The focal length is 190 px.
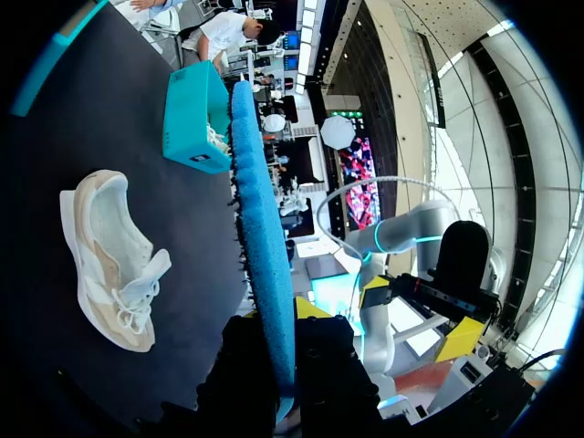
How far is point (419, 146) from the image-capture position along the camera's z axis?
4.41 m

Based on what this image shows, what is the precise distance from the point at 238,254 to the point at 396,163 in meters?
5.84

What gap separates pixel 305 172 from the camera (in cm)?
688.5

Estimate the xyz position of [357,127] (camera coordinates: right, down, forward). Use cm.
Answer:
(252.7, -361.7, 630.6)

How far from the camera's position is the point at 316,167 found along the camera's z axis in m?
6.95

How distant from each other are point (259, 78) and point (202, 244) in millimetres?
3544

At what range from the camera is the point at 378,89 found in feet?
15.62

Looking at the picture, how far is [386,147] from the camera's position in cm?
542.1

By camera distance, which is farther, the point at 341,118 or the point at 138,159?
the point at 341,118

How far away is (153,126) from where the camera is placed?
1.171ft

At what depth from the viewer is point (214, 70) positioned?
0.44 meters

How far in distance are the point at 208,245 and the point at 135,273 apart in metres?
0.48

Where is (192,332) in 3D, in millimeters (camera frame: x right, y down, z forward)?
(-274, 305, 428)

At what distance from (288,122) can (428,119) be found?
173.74 inches

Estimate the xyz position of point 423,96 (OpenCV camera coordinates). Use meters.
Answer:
(3.750, -3.566, 3.526)

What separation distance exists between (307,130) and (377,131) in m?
2.61

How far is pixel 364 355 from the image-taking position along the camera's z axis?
395 mm

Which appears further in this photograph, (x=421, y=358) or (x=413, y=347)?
(x=413, y=347)

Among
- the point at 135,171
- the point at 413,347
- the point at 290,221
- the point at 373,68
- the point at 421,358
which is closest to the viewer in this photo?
the point at 135,171

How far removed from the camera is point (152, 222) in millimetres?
365

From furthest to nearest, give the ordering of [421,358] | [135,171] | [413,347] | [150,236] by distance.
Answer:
1. [413,347]
2. [421,358]
3. [150,236]
4. [135,171]

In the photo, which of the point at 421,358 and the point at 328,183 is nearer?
the point at 421,358

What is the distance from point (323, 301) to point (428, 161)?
5169mm
